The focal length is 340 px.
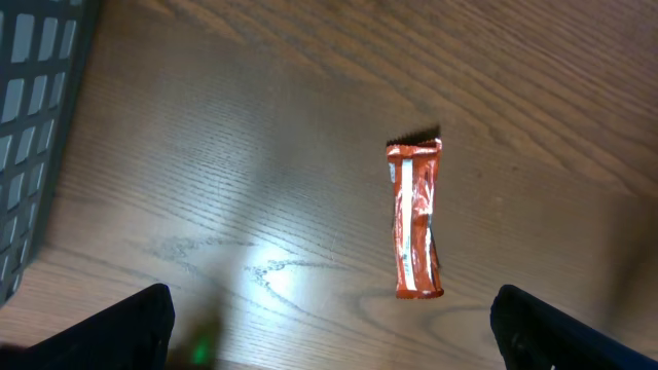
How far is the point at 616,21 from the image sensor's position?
30.5 centimetres

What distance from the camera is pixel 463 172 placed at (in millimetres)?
342

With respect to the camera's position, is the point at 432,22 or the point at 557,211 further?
the point at 557,211

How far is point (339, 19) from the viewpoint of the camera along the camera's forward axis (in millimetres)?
281

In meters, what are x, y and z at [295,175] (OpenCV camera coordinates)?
(-0.035, -0.010, 0.325)

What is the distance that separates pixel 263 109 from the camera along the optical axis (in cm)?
30.1

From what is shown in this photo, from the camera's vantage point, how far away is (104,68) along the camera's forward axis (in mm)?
276

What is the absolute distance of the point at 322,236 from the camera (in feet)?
1.15

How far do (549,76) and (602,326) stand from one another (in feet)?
1.16

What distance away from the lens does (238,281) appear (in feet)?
1.18

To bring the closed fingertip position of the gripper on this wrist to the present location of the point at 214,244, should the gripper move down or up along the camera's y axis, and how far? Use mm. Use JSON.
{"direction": "down", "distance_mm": 26}

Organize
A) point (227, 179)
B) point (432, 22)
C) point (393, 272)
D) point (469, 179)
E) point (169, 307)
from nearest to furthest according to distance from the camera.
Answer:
point (169, 307) < point (432, 22) < point (227, 179) < point (469, 179) < point (393, 272)

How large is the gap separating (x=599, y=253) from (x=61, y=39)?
56.2 centimetres

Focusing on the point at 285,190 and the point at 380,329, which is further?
the point at 380,329

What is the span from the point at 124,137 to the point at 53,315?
0.22 m

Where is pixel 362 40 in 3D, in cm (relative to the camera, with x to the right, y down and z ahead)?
(2.7, -12.6, 28.9)

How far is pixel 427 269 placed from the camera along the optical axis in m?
0.36

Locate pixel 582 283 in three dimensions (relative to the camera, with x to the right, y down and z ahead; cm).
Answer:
(31.3, 12.1, 41.2)

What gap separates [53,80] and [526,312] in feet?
0.97

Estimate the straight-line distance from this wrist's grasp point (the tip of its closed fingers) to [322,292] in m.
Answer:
0.29

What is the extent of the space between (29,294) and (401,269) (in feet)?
1.27

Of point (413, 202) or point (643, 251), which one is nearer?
point (413, 202)

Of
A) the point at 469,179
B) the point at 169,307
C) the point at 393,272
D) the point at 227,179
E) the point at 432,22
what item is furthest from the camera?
the point at 393,272

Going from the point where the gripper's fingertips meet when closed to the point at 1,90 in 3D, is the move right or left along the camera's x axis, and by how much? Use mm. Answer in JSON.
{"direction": "left", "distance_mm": 176}

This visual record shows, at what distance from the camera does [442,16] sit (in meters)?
0.29

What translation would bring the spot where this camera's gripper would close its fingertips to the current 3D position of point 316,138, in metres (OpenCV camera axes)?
(-0.013, -0.079, 0.220)

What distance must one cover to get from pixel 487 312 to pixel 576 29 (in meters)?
0.32
